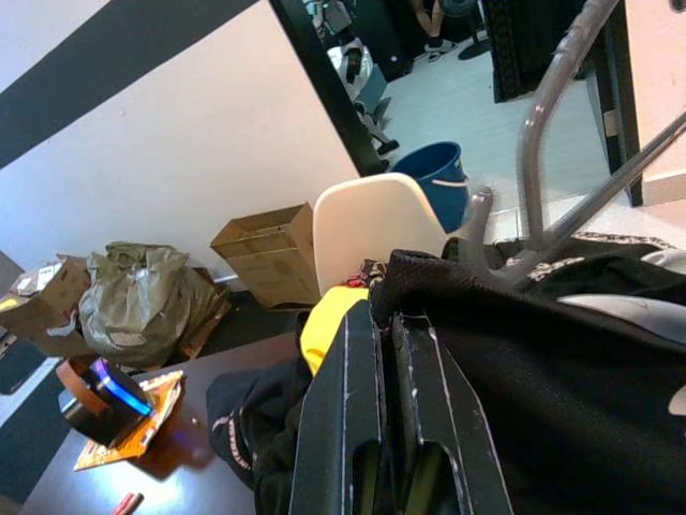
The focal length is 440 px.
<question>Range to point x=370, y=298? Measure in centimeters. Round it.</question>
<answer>Roughly 9 centimeters.</answer>
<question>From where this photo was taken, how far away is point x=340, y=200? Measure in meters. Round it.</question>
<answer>Somewhere near 0.82 meters.</answer>
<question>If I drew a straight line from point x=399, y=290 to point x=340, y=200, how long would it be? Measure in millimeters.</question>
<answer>About 743 millimeters apart.</answer>
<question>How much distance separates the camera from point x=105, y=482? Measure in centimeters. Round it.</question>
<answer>Maybe 54 centimeters.</answer>
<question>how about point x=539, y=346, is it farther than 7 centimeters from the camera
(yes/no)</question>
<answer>yes</answer>
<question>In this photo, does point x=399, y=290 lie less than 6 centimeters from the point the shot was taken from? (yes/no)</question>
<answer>no</answer>
